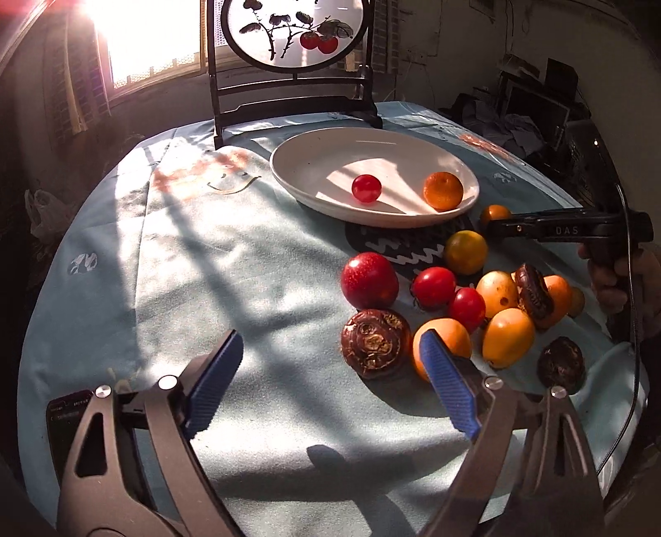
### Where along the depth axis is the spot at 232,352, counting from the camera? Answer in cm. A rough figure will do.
10 cm

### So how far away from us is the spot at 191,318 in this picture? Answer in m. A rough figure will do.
0.16 m

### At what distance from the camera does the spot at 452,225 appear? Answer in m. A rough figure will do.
0.26 m

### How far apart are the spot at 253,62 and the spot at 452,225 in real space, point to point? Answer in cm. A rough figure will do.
49 cm

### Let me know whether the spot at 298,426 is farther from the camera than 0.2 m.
no

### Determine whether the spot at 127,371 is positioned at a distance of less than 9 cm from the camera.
no

